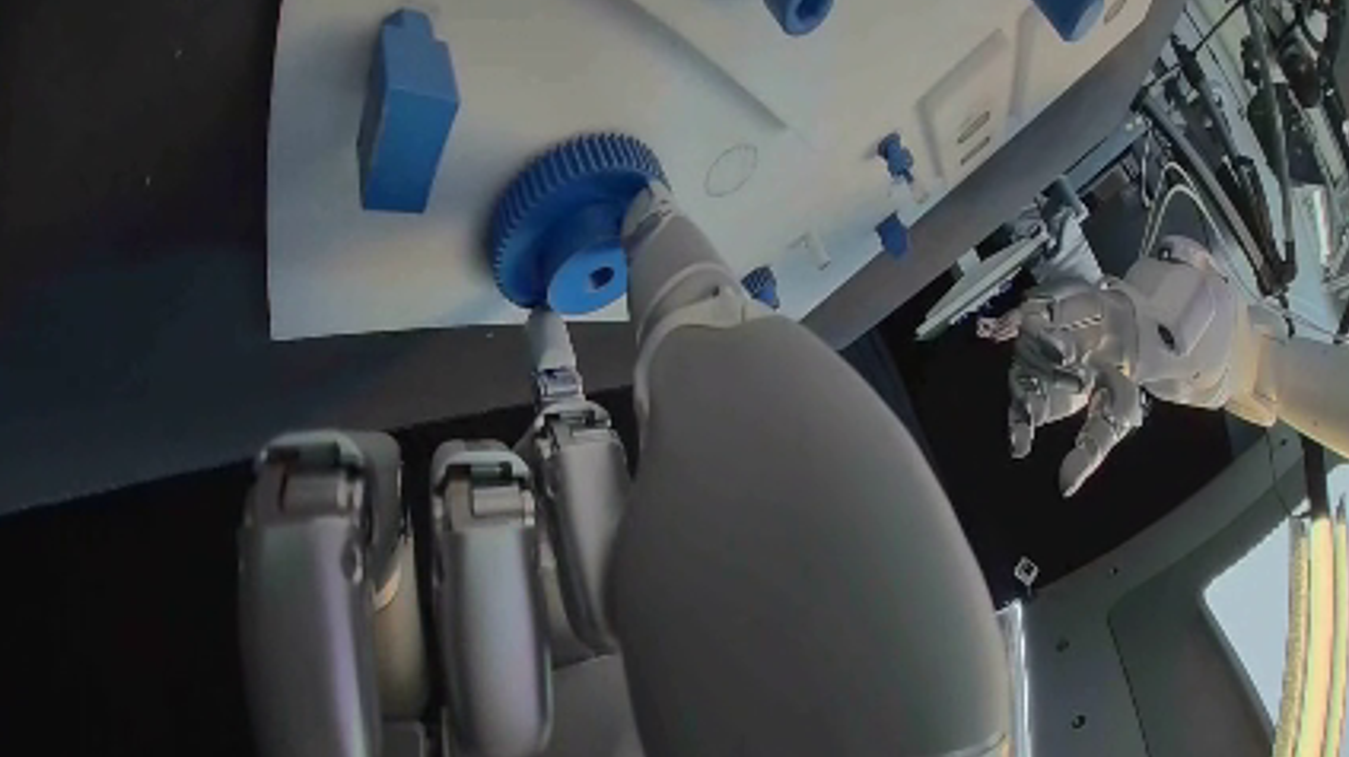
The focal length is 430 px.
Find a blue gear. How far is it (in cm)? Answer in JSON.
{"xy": [567, 221], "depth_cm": 11.3}
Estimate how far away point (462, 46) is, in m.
0.07
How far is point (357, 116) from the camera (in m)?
0.07
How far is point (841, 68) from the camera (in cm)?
11.6
